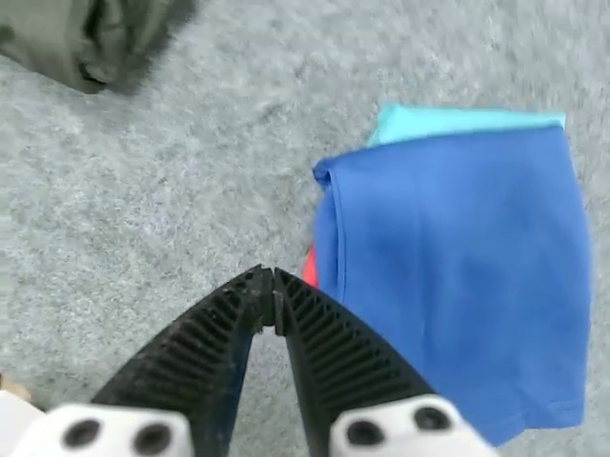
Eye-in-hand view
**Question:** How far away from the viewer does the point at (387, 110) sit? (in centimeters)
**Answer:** Its depth is about 24.2 centimeters.

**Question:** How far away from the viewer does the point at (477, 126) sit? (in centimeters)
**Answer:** Its depth is about 24.9 centimeters.

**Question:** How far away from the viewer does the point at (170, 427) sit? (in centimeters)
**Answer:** Its depth is about 7.3 centimeters.

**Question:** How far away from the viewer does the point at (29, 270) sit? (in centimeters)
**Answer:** Its depth is about 23.8 centimeters.

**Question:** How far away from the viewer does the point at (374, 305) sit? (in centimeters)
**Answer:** Its depth is about 21.9 centimeters.

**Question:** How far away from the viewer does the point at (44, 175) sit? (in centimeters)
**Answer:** Its depth is about 22.8 centimeters.

